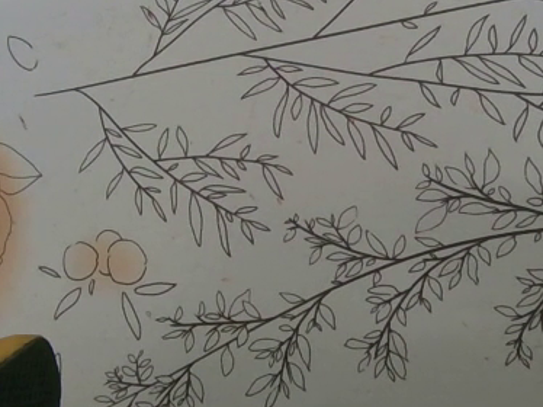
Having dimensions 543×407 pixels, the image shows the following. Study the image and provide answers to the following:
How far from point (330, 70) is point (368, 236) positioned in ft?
0.110

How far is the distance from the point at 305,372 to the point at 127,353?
1.45 inches

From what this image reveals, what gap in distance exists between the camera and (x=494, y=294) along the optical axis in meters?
0.102

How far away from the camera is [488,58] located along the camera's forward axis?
0.104 m

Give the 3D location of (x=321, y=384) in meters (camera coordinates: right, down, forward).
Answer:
(0.010, 0.034, 0.110)

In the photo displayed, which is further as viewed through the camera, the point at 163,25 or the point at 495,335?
the point at 163,25

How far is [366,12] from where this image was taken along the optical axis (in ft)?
0.364

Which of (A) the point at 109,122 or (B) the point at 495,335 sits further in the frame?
(A) the point at 109,122

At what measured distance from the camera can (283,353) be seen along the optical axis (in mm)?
112

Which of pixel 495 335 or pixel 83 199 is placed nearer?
pixel 495 335

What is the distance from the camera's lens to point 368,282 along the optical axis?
108mm

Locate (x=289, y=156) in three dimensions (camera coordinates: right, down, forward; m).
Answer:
(0.004, -0.010, 0.114)

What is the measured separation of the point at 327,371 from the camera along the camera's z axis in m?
0.110

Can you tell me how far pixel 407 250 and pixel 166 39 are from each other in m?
0.067

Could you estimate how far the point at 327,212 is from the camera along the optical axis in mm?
111

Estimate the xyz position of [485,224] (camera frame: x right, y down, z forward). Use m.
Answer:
(0.039, 0.004, 0.103)

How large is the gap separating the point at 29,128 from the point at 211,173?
4.5 centimetres

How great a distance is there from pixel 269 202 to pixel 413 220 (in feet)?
0.093

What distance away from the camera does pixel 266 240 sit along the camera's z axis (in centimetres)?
11.4

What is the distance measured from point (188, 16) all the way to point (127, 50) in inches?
0.61

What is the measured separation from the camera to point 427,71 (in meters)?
0.107
